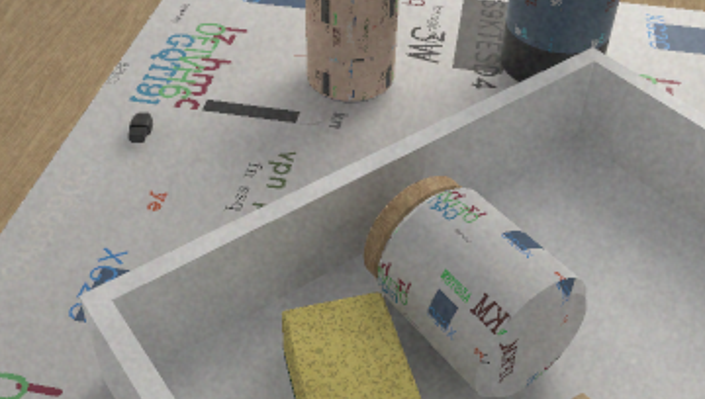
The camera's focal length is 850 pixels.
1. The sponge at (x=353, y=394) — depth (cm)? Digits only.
44.8
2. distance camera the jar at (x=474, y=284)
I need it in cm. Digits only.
45.3
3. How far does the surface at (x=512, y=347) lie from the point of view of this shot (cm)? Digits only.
44.4
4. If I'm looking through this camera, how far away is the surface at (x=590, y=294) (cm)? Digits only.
54.9
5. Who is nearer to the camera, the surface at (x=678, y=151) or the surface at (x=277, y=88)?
surface at (x=678, y=151)
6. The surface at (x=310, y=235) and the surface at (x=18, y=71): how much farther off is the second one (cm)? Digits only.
134.0
